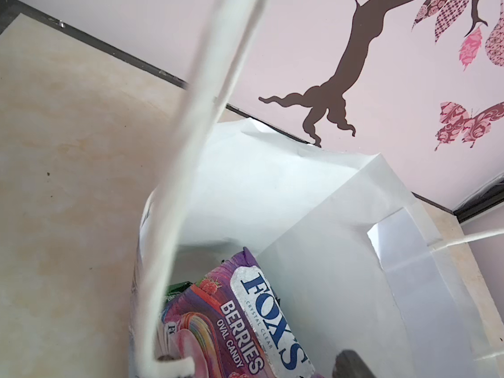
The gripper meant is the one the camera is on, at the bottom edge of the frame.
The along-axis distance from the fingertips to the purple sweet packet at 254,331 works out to ten centimetres.
